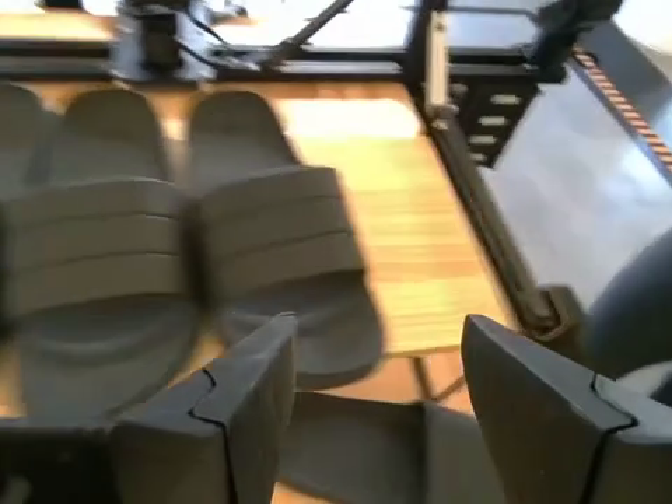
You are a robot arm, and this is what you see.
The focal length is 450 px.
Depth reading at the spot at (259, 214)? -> 25.0 cm
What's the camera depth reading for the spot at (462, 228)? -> 33.7 cm
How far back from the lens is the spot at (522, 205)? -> 183.0 cm
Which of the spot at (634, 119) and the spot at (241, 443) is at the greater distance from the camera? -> the spot at (634, 119)
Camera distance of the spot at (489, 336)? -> 8.8 cm
